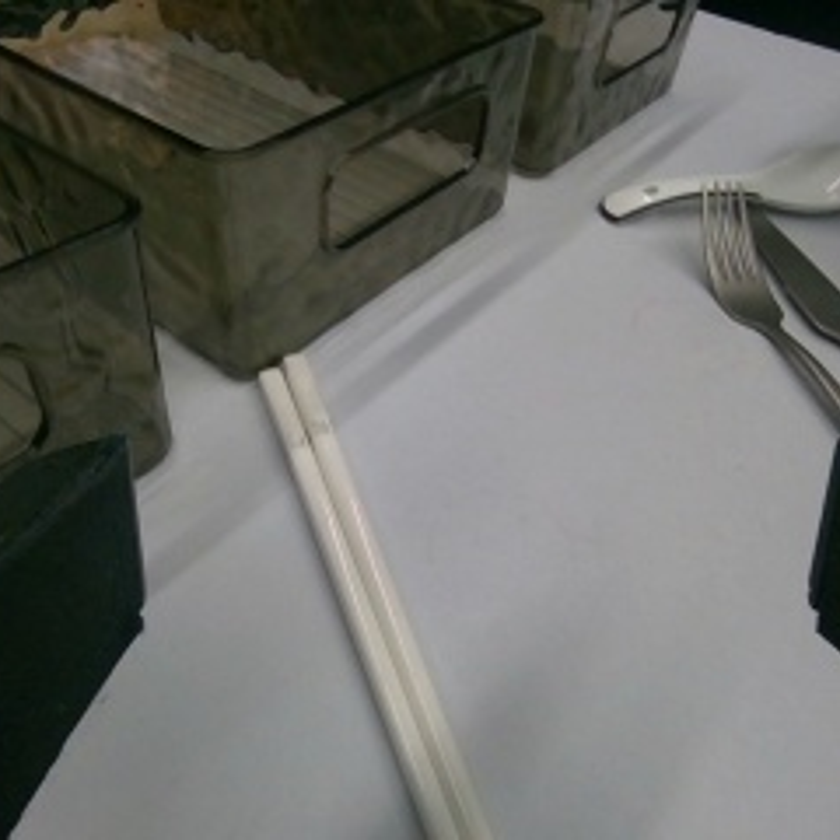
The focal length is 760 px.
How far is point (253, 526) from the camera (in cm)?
20.1
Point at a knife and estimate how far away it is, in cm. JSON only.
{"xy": [827, 309], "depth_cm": 27.8}
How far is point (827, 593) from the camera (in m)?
0.088
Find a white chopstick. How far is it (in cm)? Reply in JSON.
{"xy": [432, 764], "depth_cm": 16.3}
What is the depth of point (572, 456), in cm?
22.6
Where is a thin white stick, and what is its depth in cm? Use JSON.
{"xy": [365, 554], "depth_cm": 19.6}
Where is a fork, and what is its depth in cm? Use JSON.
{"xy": [736, 274], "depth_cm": 29.1}
